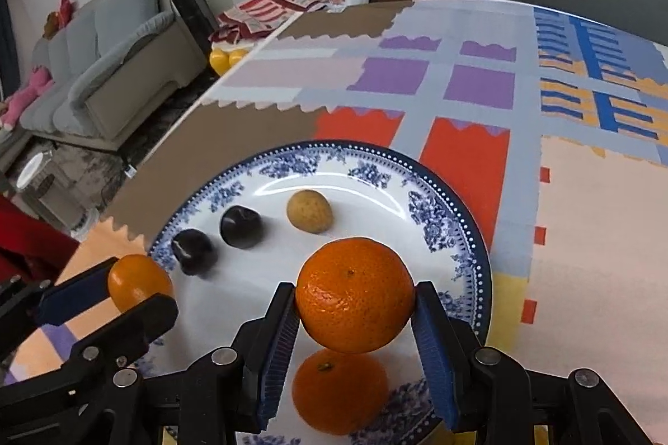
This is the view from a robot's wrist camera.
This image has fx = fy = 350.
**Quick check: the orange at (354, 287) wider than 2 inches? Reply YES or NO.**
NO

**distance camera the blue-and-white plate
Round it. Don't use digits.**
eight inches

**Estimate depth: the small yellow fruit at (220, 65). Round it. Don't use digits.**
forty-two inches

